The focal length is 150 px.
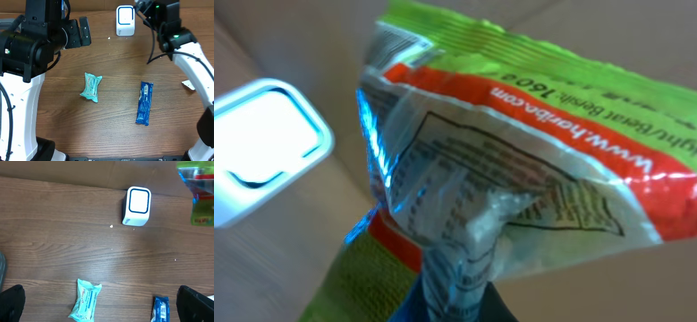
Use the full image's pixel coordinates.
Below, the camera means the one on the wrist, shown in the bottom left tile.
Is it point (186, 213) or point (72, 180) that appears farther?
point (186, 213)

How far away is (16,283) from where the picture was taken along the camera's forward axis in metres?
0.43

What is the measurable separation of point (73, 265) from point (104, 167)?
1.166ft

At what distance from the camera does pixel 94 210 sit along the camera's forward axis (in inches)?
22.14

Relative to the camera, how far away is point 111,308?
470 mm

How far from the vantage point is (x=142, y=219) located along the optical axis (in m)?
0.53

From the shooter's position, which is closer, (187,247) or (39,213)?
(39,213)

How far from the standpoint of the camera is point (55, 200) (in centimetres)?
54.1

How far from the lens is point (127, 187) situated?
0.60 metres

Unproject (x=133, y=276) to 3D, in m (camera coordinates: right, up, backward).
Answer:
(0.091, -0.123, -0.516)

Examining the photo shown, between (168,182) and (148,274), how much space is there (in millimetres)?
364

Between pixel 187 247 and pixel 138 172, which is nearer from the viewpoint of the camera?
pixel 138 172

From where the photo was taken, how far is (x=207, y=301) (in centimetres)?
7.1

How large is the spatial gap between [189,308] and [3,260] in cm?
46.8

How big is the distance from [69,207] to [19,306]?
496 mm

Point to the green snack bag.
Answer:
(207, 191)

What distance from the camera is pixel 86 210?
556mm

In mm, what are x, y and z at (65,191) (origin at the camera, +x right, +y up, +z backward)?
(-162, 194, -561)
